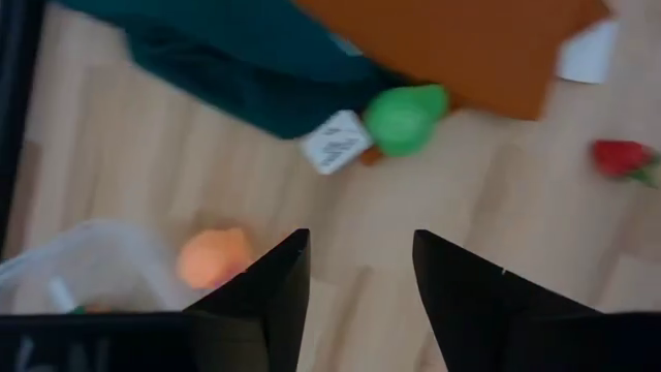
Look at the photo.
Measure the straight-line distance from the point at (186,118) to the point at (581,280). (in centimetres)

37.8 cm

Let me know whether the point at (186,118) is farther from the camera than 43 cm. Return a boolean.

False

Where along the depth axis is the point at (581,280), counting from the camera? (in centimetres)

30.1 cm

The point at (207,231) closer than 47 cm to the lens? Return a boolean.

True

